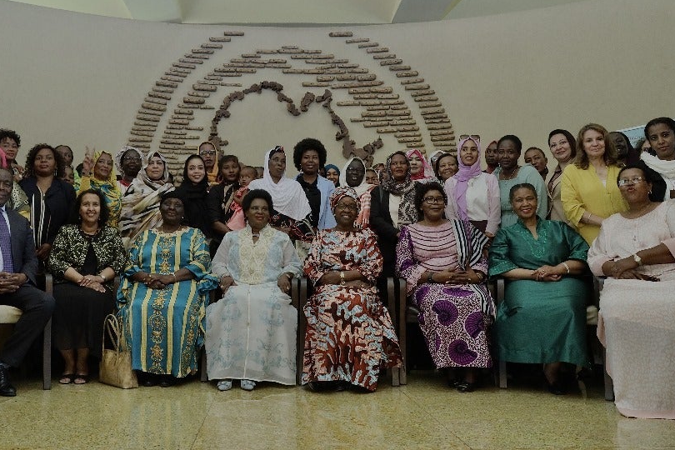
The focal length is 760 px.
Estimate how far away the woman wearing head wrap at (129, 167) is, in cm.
571.5
